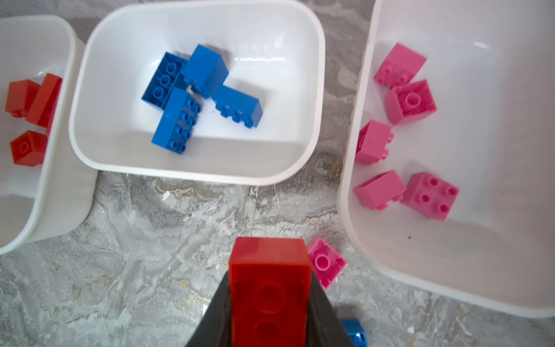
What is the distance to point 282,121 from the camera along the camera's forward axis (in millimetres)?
225

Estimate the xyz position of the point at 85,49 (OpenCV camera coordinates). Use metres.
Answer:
(-0.187, -0.119, 0.203)

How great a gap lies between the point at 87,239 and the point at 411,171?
1.272ft

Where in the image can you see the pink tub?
(347, 210)

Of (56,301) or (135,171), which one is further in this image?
(56,301)

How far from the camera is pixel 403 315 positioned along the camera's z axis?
186mm

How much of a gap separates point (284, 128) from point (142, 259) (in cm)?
22.3

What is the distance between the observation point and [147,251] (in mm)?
232

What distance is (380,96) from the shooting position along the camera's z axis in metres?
0.21

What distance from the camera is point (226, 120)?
0.24 meters

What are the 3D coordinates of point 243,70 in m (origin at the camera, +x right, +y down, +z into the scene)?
(-0.025, -0.115, 0.241)

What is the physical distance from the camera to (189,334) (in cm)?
21.2

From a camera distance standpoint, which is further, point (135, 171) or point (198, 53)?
point (198, 53)

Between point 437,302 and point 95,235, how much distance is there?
1.260ft

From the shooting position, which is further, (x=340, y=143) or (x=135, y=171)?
(x=340, y=143)

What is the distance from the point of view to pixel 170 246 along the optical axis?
9.00 inches

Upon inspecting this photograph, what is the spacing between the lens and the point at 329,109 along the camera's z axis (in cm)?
22.2

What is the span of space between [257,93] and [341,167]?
12.7 cm

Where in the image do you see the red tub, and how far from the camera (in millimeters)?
(69, 191), 215 millimeters
